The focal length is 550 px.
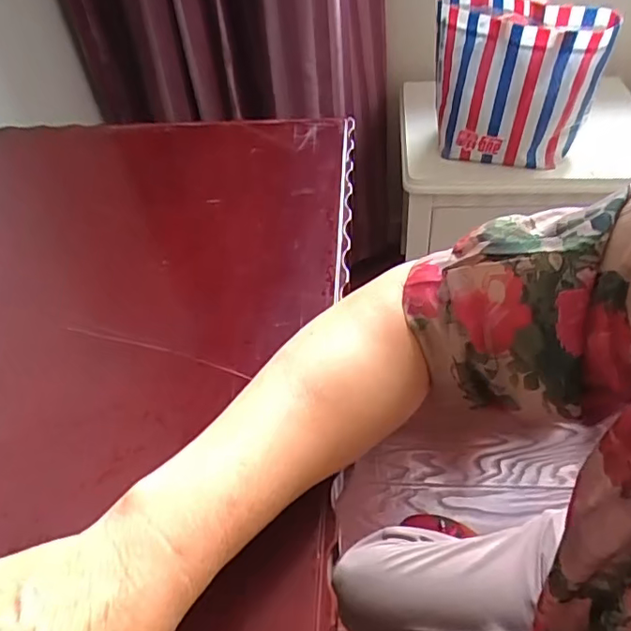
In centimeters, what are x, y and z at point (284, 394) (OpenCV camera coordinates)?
(-1.7, 4.2, 30.0)

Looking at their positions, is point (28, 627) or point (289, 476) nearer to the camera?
point (28, 627)

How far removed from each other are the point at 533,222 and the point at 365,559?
47.7cm

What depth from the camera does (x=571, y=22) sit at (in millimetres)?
829

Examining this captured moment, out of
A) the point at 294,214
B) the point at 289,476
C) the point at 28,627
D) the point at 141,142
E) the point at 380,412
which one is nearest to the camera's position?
the point at 28,627

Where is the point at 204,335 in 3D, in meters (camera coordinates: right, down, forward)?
(-0.083, 0.015, 0.415)

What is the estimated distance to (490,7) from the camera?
2.894ft

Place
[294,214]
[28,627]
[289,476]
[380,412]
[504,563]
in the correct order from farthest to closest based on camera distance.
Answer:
[504,563]
[294,214]
[380,412]
[289,476]
[28,627]

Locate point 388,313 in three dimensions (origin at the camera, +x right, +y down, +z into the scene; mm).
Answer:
(44, -1, 334)

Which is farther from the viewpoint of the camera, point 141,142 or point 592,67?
point 592,67

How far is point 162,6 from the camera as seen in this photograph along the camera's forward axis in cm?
102.7

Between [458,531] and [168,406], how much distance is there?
0.782 metres

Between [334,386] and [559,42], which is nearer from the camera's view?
[334,386]

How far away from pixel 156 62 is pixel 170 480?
1.062 meters

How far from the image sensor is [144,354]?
406 mm

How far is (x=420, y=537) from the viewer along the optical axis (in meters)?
0.703

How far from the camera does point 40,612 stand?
22.4 centimetres

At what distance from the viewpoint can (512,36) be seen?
2.686 ft

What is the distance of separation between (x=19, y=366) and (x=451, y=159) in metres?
0.826

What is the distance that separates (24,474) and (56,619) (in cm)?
14.9

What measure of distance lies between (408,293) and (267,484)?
139mm

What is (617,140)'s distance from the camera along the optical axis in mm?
1242

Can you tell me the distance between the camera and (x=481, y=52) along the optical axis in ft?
2.772
